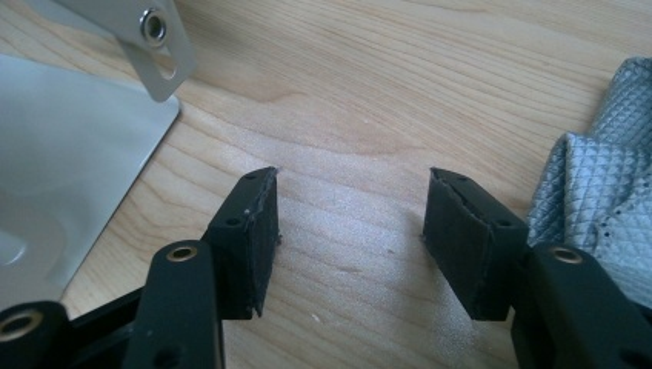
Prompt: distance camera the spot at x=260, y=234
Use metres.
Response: about 0.077 metres

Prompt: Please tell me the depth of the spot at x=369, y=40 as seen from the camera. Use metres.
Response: about 0.156 metres

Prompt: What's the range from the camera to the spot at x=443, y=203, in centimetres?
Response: about 8.7 centimetres

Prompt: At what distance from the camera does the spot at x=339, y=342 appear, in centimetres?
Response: about 9.3 centimetres

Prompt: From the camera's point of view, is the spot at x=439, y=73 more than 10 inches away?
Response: no

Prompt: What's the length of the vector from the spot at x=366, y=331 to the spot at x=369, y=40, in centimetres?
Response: about 12.6 centimetres

